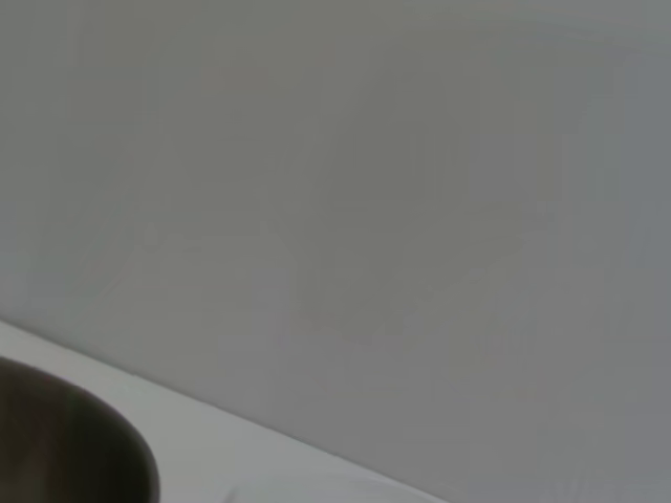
Q1. Assess if the spot at column 652, row 416 is at a larger distance from the camera than the spot at column 392, row 379. (Y/N)
A1. N

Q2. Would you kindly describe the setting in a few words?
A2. A plain grey surface beside a paler one

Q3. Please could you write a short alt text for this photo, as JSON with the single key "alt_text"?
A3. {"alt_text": "A blurry close view of a plain grey surface above a paler strip, with part of a dark rounded object in one corner."}

Q4. Depth order question: does the spot at column 356, row 296 come after the spot at pixel column 62, row 444 going away from the camera? (Y/N)
A4. Y

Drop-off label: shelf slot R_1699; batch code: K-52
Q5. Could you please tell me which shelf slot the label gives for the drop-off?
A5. The label gives shelf slot R_1699.

Q6. If I drew a straight line from the spot at pixel column 62, row 444 to the spot at column 392, row 379, how long would it be?
A6. My estimate is 232 mm.

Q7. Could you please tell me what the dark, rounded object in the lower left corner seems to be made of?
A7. Possibly smooth metal or plastic

Q8. Looking at this photo, what's the depth of the spot at column 614, row 465?
A8. The camera is 370 mm from the spot at column 614, row 465.

